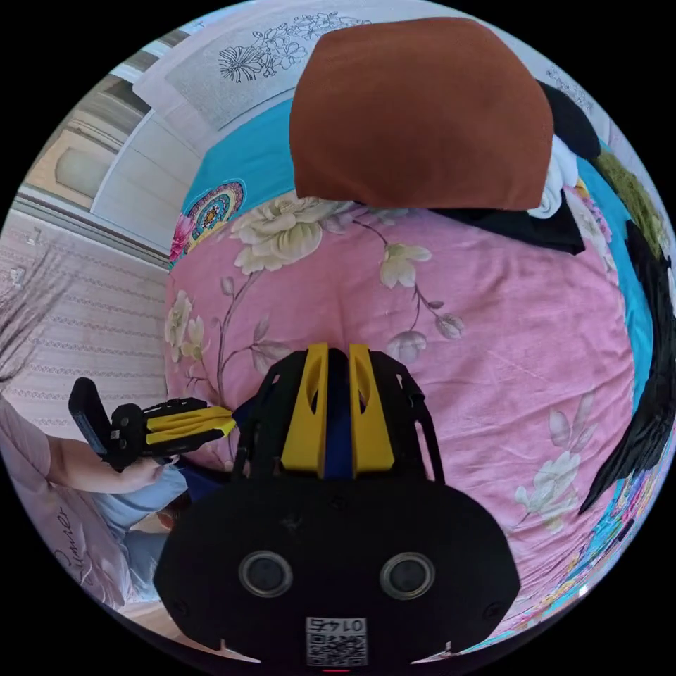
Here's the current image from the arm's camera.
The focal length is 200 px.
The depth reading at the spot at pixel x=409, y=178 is 12cm.
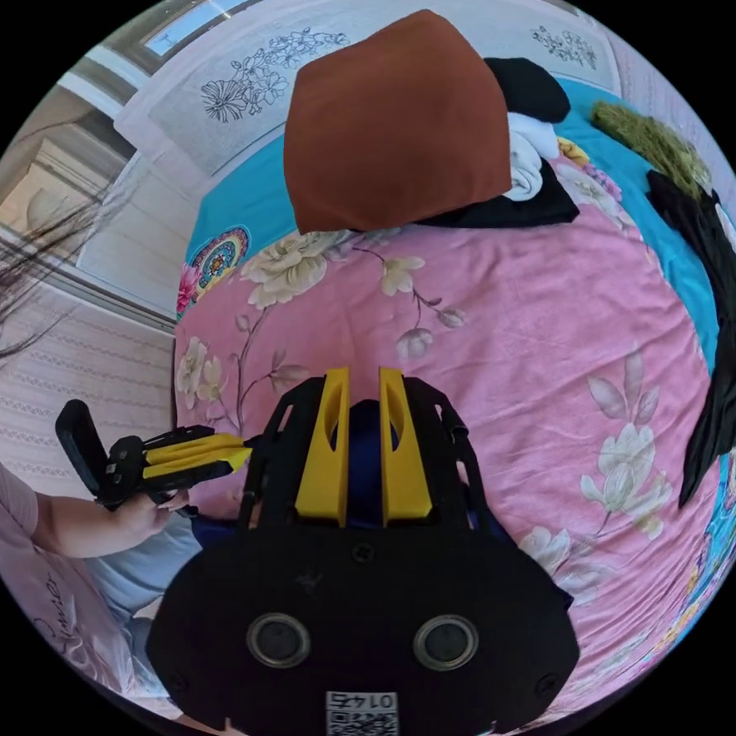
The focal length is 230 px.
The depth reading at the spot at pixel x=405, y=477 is 7cm.
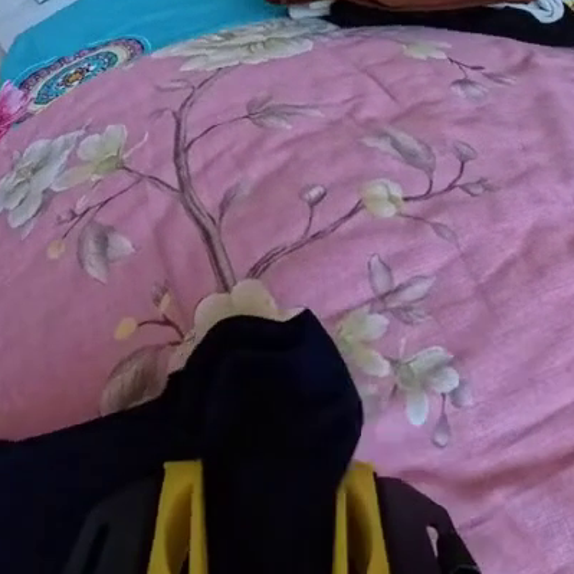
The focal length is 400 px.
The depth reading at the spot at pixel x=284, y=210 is 22cm.
